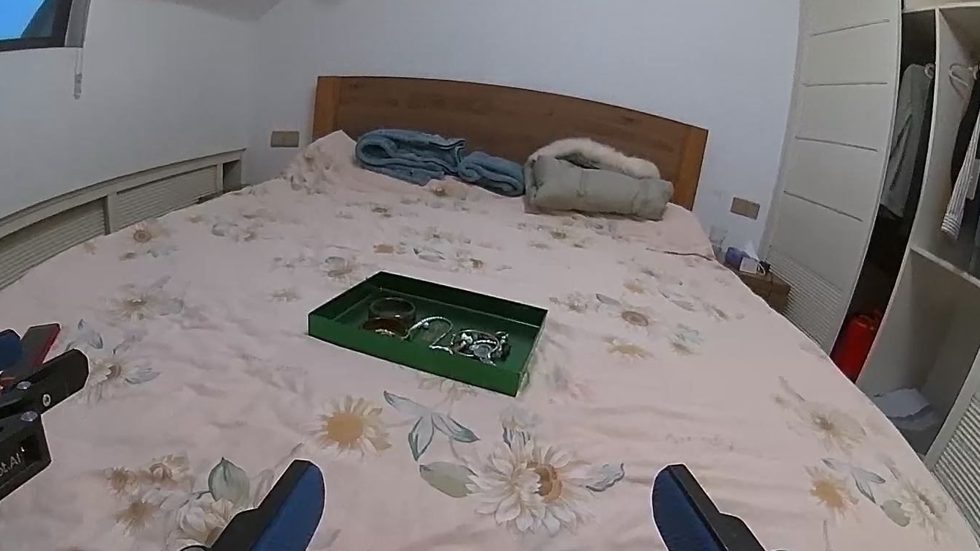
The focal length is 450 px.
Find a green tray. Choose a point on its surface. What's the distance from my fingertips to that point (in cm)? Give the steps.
Where the fingertips would meet: pixel (492, 465), depth: about 12.9 cm
Green tray: pixel (464, 305), depth: about 74.8 cm
Ahead = object depth - fingertip depth = 74.8 - 12.9 = 61.9 cm
Right of the fingertips: about -4.2 cm
Down from the fingertips: about -9.4 cm
Straight-line distance = sqrt(ahead^2 + right^2 + down^2) = sqrt(61.9^2 + (-4.2)^2 + (-9.4)^2) = 62.8 cm
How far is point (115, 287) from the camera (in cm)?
62.8
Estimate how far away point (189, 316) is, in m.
0.590
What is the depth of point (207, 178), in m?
1.790
